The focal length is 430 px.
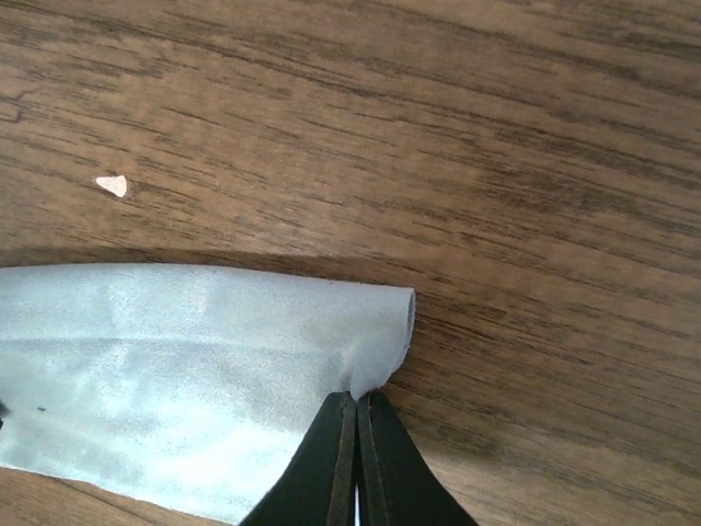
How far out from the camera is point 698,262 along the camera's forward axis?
75 mm

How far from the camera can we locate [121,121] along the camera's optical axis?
0.093 m

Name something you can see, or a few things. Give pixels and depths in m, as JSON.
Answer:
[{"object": "cloth", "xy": [186, 351], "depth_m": 0.099}]

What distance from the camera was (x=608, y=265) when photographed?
79 mm

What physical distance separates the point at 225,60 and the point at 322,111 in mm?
22

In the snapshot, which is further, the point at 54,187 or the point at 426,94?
the point at 54,187

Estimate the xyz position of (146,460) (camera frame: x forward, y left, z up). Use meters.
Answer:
(0.111, 0.053, -0.052)

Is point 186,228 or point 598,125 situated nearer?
point 598,125

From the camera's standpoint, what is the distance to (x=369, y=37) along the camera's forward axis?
7.8cm

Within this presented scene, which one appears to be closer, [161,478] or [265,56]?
[265,56]

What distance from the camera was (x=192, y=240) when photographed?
0.096 metres

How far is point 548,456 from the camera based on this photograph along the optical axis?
0.090 metres

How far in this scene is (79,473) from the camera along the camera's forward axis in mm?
118

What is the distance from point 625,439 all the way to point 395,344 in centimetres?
5.0

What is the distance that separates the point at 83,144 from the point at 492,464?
116 mm

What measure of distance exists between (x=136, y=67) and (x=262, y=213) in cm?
4.0

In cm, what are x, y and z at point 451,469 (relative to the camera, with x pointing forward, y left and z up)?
(9.6, -2.3, -4.7)

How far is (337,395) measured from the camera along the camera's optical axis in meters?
0.091
